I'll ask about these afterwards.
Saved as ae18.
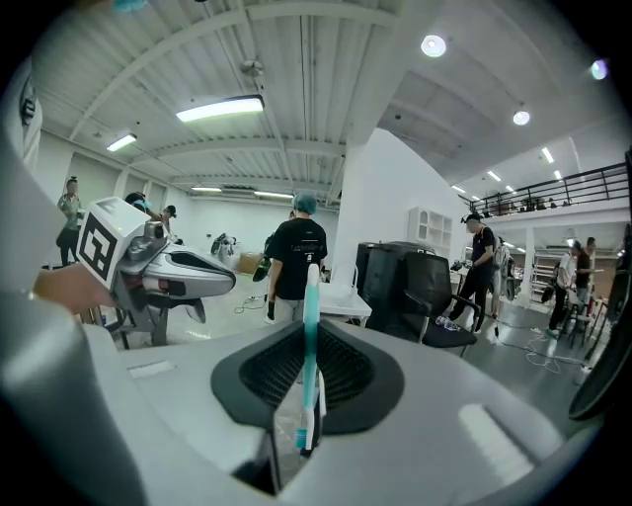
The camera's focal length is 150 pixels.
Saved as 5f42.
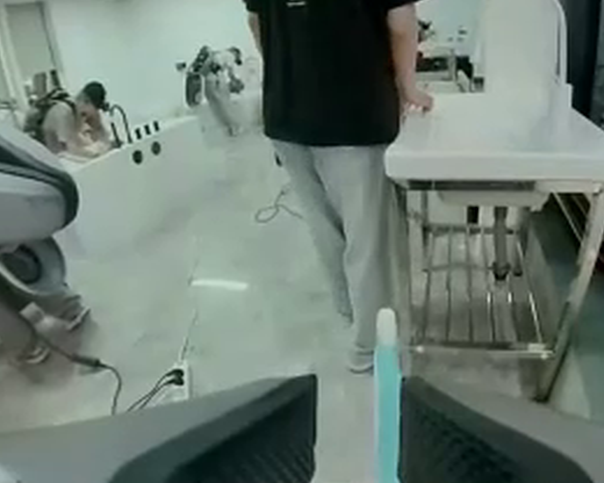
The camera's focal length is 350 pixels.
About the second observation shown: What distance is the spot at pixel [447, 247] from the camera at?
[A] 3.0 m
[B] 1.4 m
B
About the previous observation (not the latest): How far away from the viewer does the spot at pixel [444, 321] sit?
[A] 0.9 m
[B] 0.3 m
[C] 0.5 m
A
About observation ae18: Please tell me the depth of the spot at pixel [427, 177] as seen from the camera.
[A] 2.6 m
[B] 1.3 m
A
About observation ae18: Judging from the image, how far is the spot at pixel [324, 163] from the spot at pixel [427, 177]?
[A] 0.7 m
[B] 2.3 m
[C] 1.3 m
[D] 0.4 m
B
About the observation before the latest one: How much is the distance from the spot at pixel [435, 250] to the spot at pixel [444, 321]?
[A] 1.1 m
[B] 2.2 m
B
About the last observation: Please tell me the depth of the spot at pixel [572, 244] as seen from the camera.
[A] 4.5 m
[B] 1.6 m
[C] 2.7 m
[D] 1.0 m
D
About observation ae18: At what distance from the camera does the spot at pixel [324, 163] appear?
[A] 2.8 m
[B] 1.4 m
A
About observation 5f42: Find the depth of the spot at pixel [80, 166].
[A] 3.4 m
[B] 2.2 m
B
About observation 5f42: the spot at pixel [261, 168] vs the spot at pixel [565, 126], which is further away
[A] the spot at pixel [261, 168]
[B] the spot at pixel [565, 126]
A
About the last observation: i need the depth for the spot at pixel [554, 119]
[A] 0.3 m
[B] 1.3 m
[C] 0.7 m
C
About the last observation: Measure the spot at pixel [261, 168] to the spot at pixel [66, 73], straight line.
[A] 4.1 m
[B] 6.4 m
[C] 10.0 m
A
